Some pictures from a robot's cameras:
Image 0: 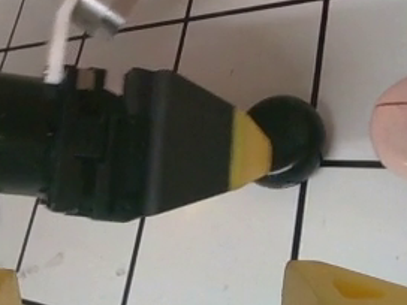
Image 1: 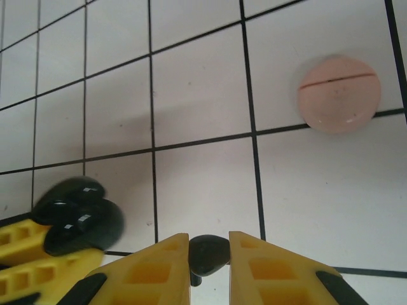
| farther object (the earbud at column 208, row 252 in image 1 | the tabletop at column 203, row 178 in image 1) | the tabletop |
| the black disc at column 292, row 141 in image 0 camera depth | 298 millimetres |
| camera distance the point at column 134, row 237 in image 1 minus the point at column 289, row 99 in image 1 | 53 millimetres |
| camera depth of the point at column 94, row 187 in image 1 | 155 millimetres |
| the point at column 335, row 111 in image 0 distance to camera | 316 millimetres |
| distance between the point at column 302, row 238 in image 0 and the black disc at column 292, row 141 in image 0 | 48 millimetres |
